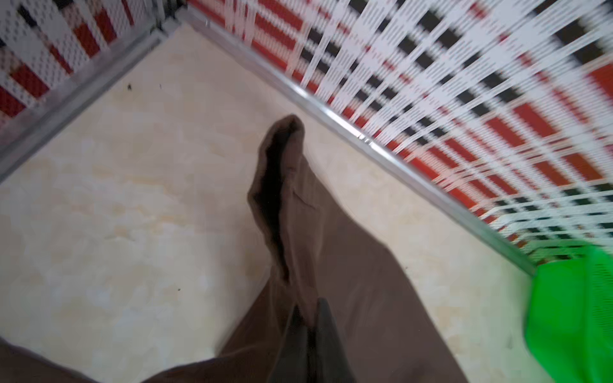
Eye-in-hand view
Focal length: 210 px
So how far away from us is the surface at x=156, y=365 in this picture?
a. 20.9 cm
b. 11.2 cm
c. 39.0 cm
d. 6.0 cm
a
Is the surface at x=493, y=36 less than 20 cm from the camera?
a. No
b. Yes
a
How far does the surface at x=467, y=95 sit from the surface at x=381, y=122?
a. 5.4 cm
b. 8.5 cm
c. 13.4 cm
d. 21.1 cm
c
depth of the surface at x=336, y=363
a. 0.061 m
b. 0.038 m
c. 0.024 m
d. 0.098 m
a
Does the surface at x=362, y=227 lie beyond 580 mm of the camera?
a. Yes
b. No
b
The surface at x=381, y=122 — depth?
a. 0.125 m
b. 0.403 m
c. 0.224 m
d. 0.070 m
b
